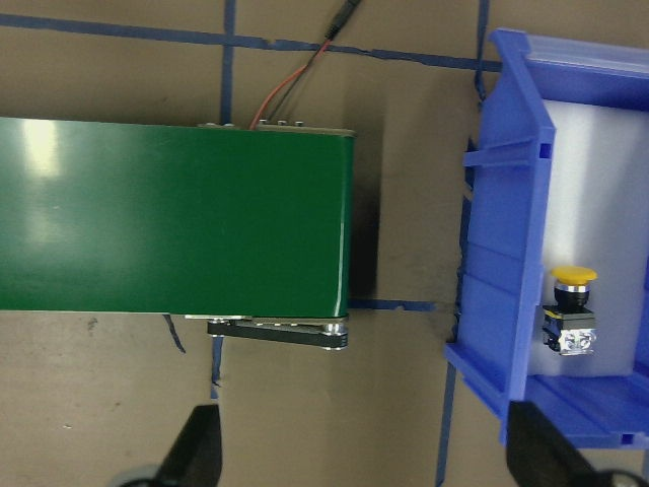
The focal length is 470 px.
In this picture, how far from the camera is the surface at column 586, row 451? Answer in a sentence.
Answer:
The estimated depth of the surface at column 586, row 451 from the camera is 51.8 cm.
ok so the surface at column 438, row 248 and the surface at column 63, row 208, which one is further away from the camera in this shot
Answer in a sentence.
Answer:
Comparing the surface at column 438, row 248 with the surface at column 63, row 208, the object at greater depth is the surface at column 438, row 248.
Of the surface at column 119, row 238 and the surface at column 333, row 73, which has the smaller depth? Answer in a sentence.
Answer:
Between the surface at column 119, row 238 and the surface at column 333, row 73, the one more in the foreground is the surface at column 119, row 238.
